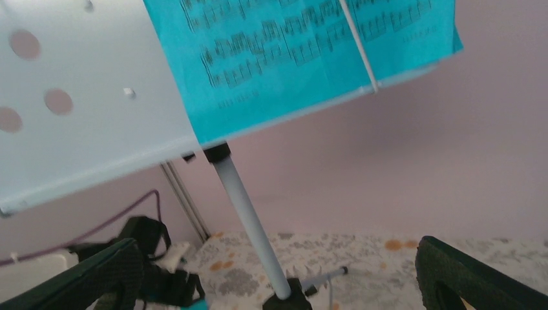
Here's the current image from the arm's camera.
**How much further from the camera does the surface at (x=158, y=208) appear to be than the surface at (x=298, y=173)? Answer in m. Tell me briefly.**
Depth difference is 0.163 m.

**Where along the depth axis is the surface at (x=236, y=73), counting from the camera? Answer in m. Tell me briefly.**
It's roughly 0.195 m from the lens.

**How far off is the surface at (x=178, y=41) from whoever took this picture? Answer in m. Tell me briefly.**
Around 0.191 m.

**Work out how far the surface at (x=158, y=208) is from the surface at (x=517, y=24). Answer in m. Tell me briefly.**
Roughly 0.947 m.

